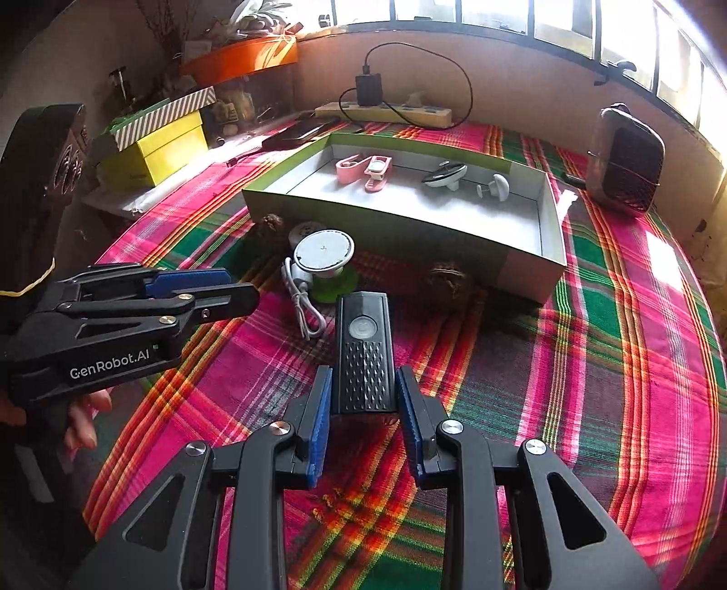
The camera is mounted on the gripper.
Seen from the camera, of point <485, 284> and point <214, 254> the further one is point <214, 254>.
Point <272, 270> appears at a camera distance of 7 inches.
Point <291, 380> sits 5 inches from the camera.
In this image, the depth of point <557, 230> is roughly 6 inches.
